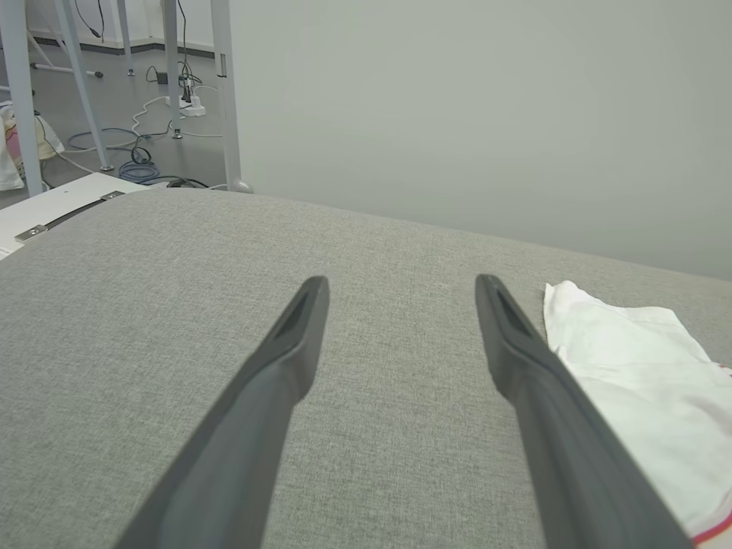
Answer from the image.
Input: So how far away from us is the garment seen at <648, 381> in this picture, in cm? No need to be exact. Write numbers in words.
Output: twenty-two centimetres
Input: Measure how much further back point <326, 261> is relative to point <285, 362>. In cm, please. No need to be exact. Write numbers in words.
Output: twenty-five centimetres
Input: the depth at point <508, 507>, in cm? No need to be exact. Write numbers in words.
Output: nineteen centimetres
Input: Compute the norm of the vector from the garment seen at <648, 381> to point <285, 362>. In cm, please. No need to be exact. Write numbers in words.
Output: twenty-four centimetres
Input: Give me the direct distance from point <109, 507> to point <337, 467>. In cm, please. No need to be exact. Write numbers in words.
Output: ten centimetres
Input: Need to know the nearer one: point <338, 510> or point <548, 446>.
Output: point <548, 446>
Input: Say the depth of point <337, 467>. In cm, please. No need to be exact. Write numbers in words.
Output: nineteen centimetres
